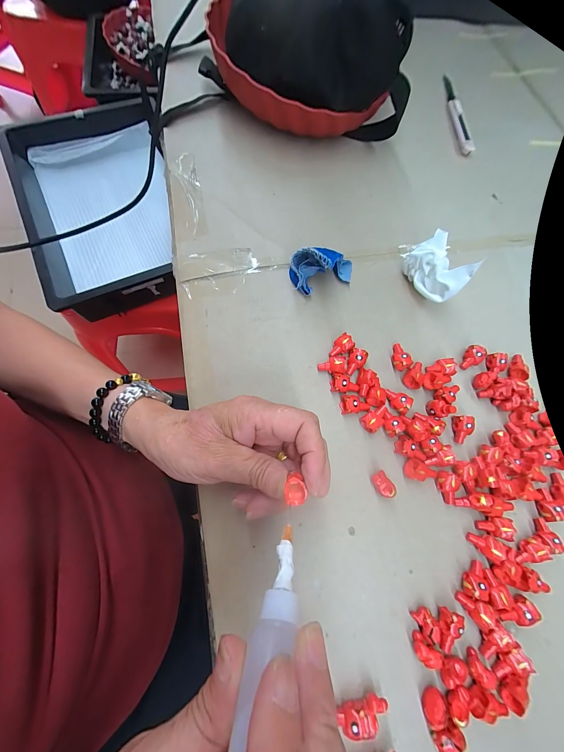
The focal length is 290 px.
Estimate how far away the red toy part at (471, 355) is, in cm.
27.7
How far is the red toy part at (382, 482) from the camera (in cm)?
23.8
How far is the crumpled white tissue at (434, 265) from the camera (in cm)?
28.6
